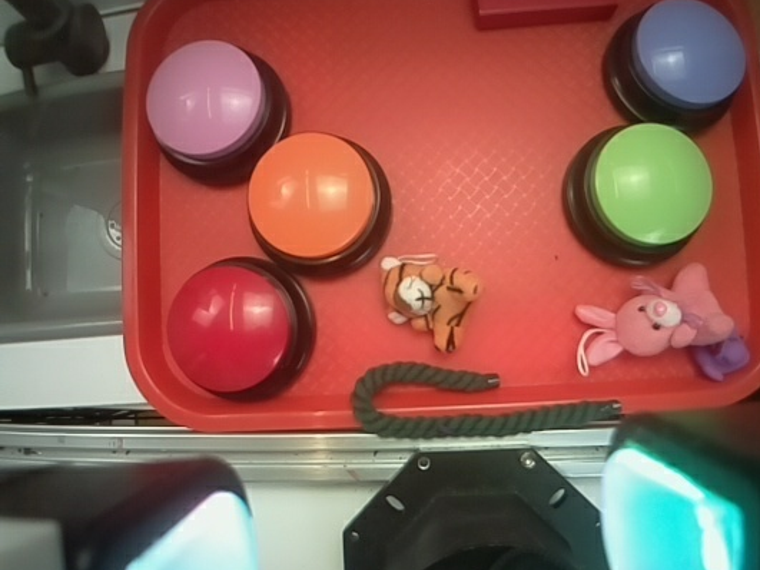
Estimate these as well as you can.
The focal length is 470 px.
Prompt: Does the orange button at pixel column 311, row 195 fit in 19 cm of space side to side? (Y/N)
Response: Y

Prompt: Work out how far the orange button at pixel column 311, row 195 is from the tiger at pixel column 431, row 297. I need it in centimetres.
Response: 8.7 cm

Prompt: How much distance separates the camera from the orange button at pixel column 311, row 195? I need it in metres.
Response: 0.259 m

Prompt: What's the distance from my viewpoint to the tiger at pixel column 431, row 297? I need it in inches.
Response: 10.4 in

